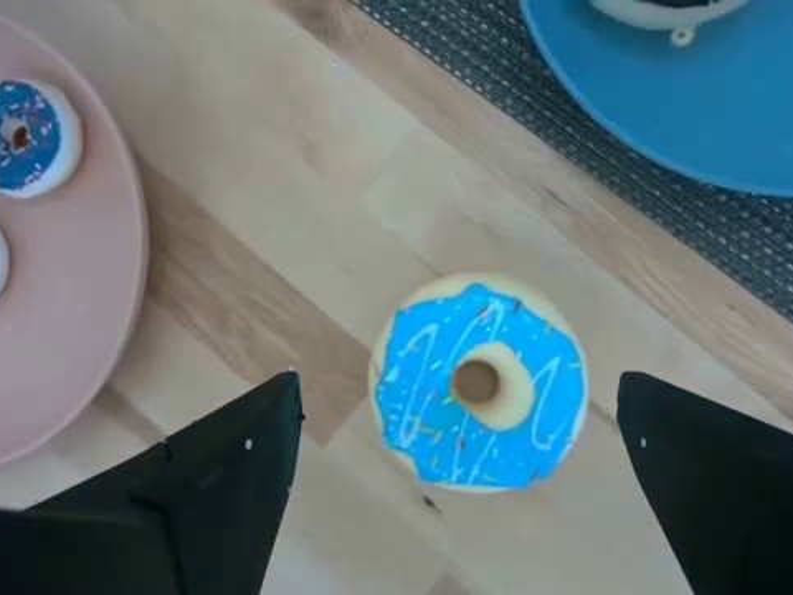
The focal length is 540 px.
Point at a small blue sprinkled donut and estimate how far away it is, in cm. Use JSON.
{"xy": [20, 124], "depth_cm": 21.9}
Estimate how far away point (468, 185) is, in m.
0.219
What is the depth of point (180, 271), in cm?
23.6
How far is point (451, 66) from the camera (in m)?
0.218
